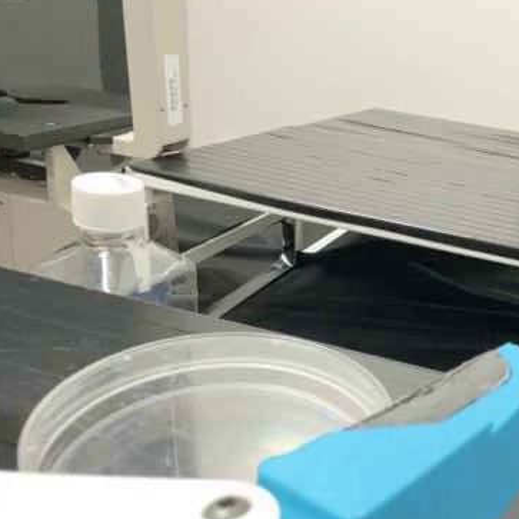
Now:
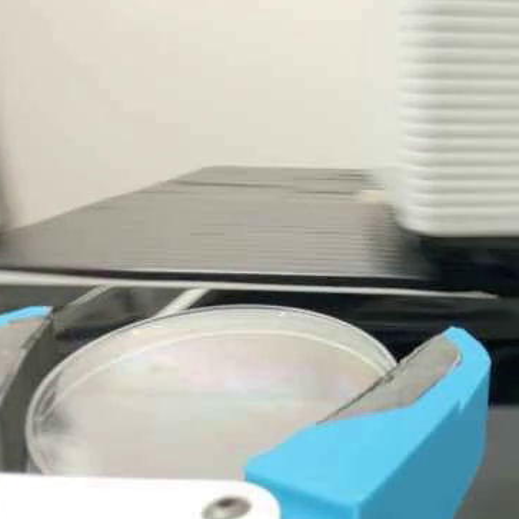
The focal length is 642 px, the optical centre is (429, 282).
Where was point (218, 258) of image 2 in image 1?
[389, 206]
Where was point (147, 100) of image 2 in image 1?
[325, 34]
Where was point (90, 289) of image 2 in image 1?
[258, 214]
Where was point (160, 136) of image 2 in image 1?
[331, 72]
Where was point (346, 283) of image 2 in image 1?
[518, 256]
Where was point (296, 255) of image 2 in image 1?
[466, 216]
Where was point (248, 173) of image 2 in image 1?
[410, 121]
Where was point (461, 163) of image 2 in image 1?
out of view
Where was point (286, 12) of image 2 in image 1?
out of view
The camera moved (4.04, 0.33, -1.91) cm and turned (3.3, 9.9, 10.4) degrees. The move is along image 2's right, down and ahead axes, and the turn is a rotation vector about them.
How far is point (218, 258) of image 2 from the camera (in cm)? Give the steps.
In image 1: (389, 206)
Lens distortion: small
Corrected for the turn = (389, 206) rotated by (-3.3, -9.9, -10.4) degrees = (266, 260)
Shift in x = 266 - 218 = 48 px
Pixels from centre = 266 - 429 = -163 px
Depth = (focal length × move right - pixels from centre × move ahead) / shift = (642 × 4.04 - (-163) × (-1.91)) / 48 = (2593.68 - 311.33) / 48 = 2282.35 / 48 = 47.5 cm
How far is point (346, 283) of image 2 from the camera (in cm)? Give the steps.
In image 1: (518, 256)
Lens distortion: small
Corrected for the turn = (518, 256) rotated by (-3.3, -9.9, -10.4) degrees = (404, 287)
Shift in x = 404 - 346 = 58 px
Pixels from centre = 404 - 429 = -25 px
Depth = (focal length × move right - pixels from centre × move ahead) / shift = (642 × 4.04 - (-25) × (-1.91)) / 58 = (2593.68 - 47.75) / 58 = 2545.93 / 58 = 43.9 cm
